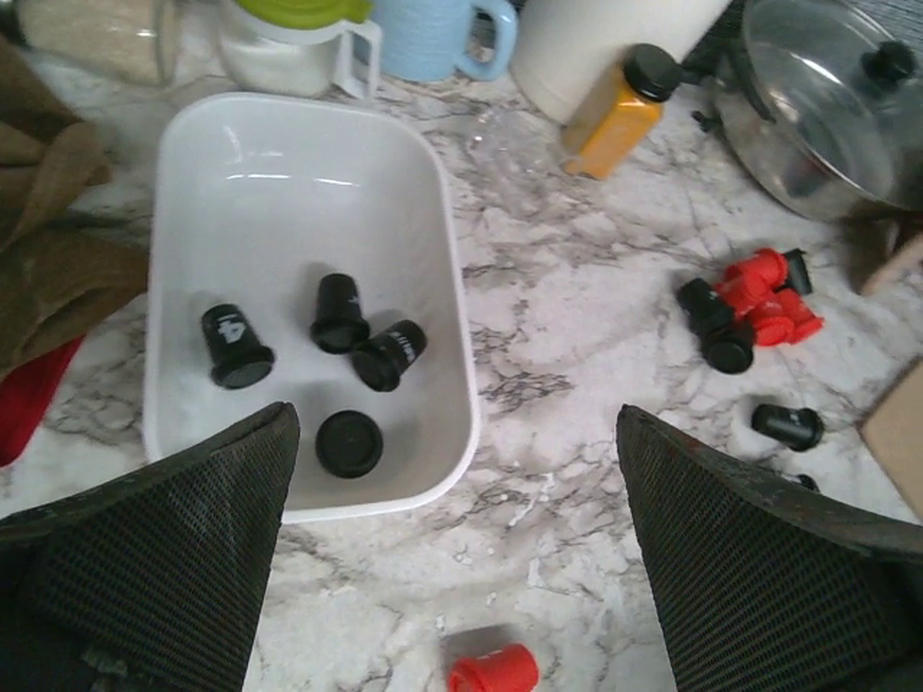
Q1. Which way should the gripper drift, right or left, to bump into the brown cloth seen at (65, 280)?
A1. Left.

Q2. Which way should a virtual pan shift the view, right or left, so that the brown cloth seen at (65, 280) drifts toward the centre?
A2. Left.

